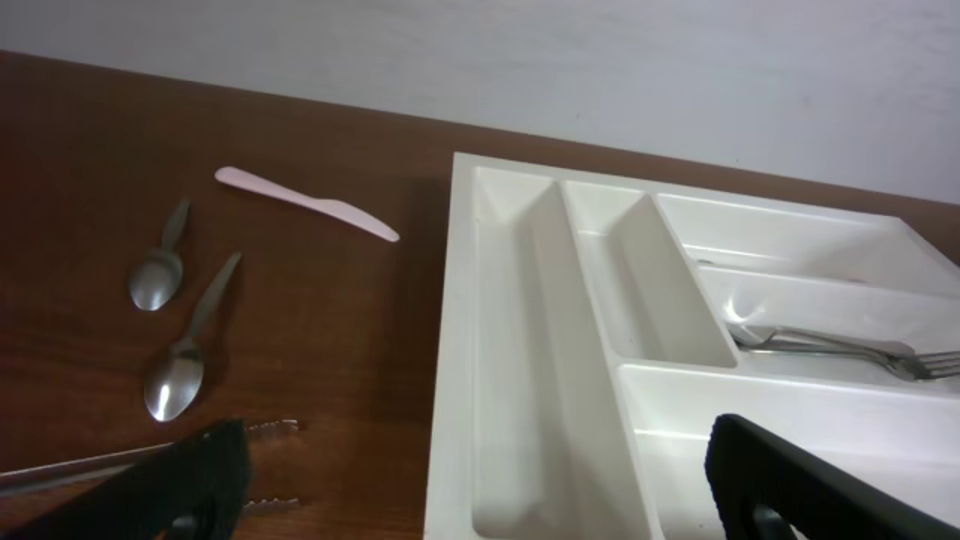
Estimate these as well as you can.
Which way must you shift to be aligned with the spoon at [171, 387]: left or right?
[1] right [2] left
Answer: [2] left
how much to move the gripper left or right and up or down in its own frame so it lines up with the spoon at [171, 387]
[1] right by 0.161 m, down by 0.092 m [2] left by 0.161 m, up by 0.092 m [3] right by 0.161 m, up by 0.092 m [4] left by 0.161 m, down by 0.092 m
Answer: [4] left by 0.161 m, down by 0.092 m
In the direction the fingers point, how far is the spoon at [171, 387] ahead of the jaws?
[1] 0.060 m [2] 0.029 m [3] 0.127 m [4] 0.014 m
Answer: [3] 0.127 m
